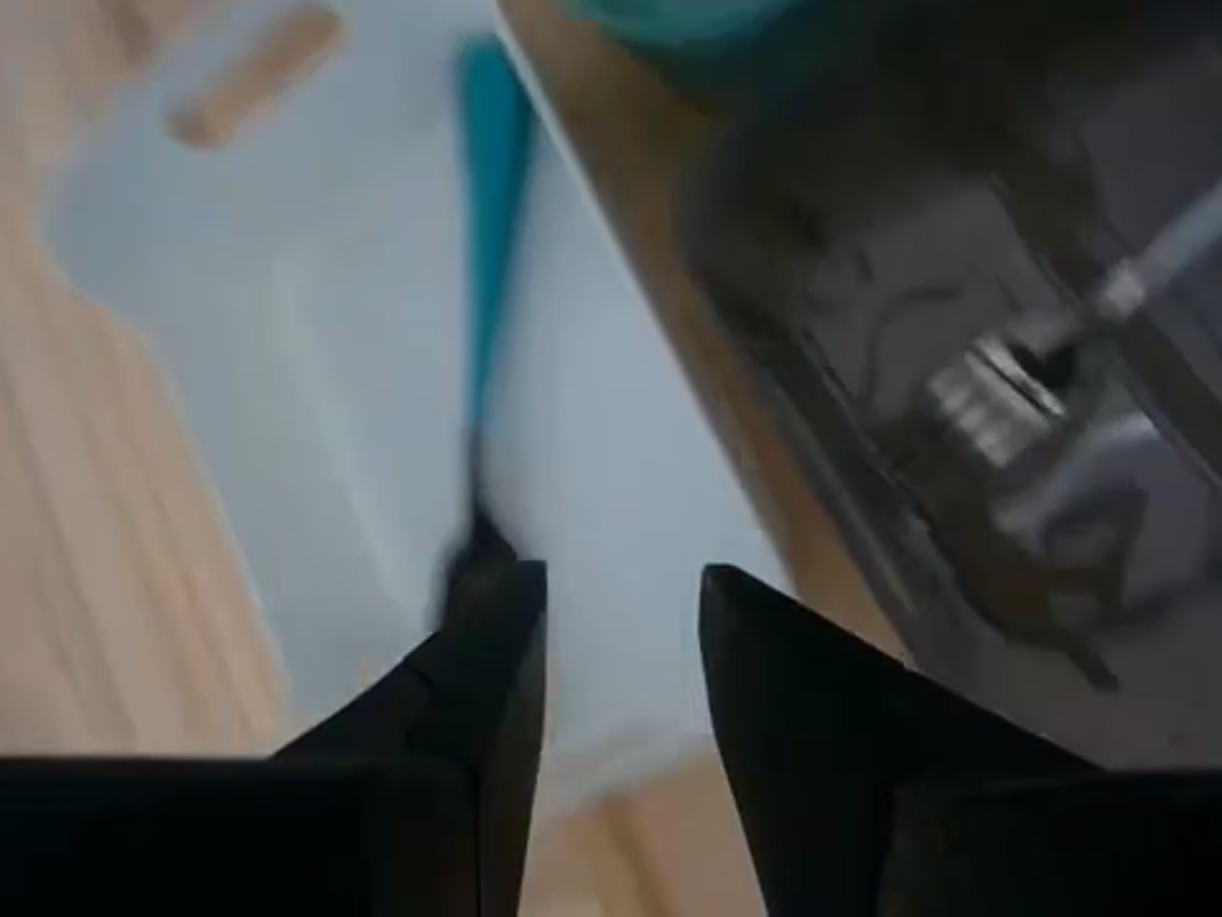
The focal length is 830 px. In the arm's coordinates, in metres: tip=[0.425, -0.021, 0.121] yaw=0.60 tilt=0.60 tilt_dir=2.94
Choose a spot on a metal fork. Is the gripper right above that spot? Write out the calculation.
Metal fork: at (1121, 281)
Where the gripper would land: (793, 567)
Gap right in the image ≈ 0.075 m
Gap up in the image ≈ 0.065 m
Image right, in the arm's axes = (cos(yaw), sin(yaw)) = (cos(0.60), sin(0.60)) = (0.825, 0.565)
Image up, in the arm's axes = (-sin(yaw), cos(yaw)) = (-0.565, 0.825)
Move = gap right * image right + gap up * image up = 0.075 * (0.825, 0.565) + 0.065 * (-0.565, 0.825) = (0.025, 0.096) m
New position = tip + move = (0.425, -0.021) + (0.025, 0.096) = (0.450, 0.075) m
Length of the move = sqrt(0.025^2 + 0.096^2) = 0.099 m
Lined up (within 0.02 m)? 0.099 >= 0.02, so no
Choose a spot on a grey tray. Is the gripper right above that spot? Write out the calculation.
Grey tray: at (813, 281)
Where the gripper would land: (793, 567)
Gap right in the image ≈ 0.007 m
Gap up in the image ≈ 0.073 m
Image right, in the arm's axes = (cos(yaw), sin(yaw)) = (cos(0.60), sin(0.60)) = (0.825, 0.565)
Image up, in the arm's axes = (-sin(yaw), cos(yaw)) = (-0.565, 0.825)
Move = gap right * image right + gap up * image up = 0.007 * (0.825, 0.565) + 0.073 * (-0.565, 0.825) = (-0.035, 0.064) m
New position = tip + move = (0.425, -0.021) + (-0.035, 0.064) = (0.390, 0.043) m
Length of the move = sqrt((-0.035)^2 + 0.064^2) = 0.073 m
Lined up (within 0.02 m)? 0.073 >= 0.02, so no
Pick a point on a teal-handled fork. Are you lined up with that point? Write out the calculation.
Teal-handled fork: at (490, 177)
Where the gripper would land: (793, 567)
Gap right in the image ≈ -0.081 m
Gap up in the image ≈ 0.112 m
Image right, in the arm's axes = (cos(yaw), sin(yaw)) = (cos(0.60), sin(0.60)) = (0.825, 0.565)
Image up, in the arm's axes = (-sin(yaw), cos(yaw)) = (-0.565, 0.825)
Move = gap right * image right + gap up * image up = -0.081 * (0.825, 0.565) + 0.112 * (-0.565, 0.825) = (-0.130, 0.047) m
New position = tip + move = (0.425, -0.021) + (-0.130, 0.047) = (0.295, 0.026) m
Length of the move = sqrt((-0.130)^2 + 0.047^2) = 0.138 m
Lined up (within 0.02 m)? 0.138 >= 0.02, so no
